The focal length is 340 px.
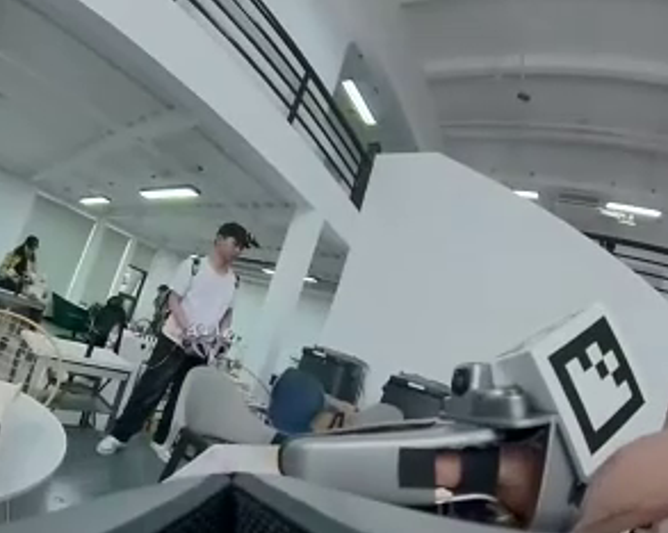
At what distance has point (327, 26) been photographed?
149.03 inches

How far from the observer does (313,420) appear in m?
2.478

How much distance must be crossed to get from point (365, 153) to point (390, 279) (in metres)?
1.745

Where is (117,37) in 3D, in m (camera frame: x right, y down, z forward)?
(-1.149, -1.397, 1.577)

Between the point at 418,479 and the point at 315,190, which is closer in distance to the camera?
the point at 418,479

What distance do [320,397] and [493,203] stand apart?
2950 millimetres

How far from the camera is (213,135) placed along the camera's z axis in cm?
301.4

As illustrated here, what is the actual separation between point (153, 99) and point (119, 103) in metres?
0.432

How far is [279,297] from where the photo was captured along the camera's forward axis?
3285 millimetres

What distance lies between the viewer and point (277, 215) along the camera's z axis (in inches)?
176.34

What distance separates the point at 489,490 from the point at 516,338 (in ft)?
12.626

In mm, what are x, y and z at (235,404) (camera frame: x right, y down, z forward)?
(-359, 532, 1219)

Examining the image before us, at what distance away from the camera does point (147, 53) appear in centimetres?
171.2

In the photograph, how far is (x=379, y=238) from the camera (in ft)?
13.620

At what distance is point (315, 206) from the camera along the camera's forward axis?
3449mm

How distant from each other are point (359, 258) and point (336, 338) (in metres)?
0.964

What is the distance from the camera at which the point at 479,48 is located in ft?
16.386

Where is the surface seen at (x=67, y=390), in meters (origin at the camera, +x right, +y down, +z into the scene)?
(-1.772, 0.838, 1.773)

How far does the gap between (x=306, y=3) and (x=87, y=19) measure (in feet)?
8.812

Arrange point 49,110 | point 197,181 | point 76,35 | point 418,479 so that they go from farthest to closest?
point 197,181
point 49,110
point 76,35
point 418,479

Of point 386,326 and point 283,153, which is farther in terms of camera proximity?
point 386,326

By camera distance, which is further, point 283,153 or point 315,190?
point 315,190

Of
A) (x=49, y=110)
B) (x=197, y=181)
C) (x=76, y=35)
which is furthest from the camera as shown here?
(x=197, y=181)
